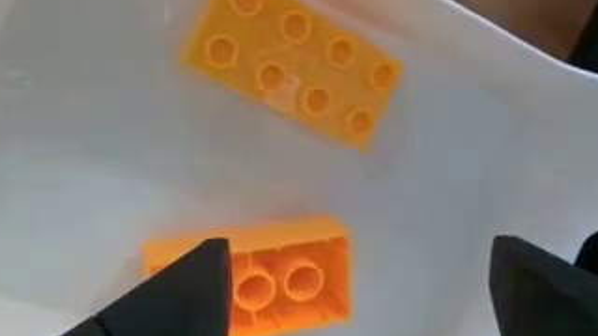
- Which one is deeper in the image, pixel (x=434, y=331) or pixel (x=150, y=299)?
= pixel (x=434, y=331)
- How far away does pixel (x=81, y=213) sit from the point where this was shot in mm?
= 192
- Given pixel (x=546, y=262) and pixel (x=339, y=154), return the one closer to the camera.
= pixel (x=546, y=262)
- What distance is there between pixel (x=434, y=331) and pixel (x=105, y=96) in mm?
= 154
